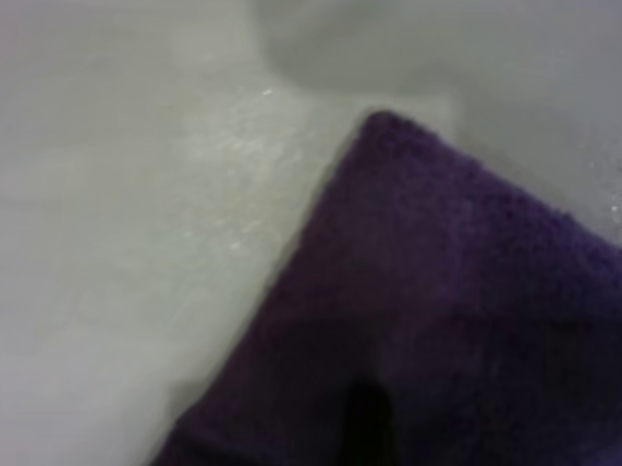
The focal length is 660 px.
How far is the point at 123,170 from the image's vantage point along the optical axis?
129 millimetres

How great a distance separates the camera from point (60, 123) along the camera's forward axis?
0.13 m

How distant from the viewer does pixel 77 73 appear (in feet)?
0.41

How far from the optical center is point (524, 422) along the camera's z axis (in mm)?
130

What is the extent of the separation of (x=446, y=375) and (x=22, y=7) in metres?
0.10

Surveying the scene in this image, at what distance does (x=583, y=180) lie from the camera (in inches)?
5.30

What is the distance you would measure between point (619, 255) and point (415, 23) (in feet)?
0.19

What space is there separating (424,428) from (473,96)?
0.07m

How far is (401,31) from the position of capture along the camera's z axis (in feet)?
0.42

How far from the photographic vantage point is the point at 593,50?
130mm

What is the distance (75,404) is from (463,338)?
8.0 cm

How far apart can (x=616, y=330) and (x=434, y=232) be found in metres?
0.04

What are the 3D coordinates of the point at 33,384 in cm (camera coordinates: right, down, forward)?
(-5.7, 3.1, 13.6)

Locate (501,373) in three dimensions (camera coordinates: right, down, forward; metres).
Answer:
(0.037, 0.027, 0.130)

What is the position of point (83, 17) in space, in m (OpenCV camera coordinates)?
(-0.042, -0.040, 0.123)

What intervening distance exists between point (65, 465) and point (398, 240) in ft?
0.28

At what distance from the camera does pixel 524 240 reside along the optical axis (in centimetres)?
13.0

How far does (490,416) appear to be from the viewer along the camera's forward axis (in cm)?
13.0
